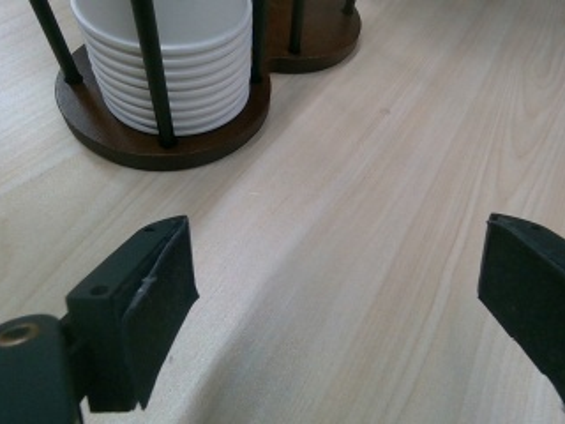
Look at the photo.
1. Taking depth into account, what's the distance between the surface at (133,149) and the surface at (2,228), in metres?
0.060
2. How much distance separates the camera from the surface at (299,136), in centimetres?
20.6
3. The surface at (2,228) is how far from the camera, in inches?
6.3
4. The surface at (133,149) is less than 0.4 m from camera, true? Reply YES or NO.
YES
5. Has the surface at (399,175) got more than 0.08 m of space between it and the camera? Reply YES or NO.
YES
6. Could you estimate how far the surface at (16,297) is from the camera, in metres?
0.145
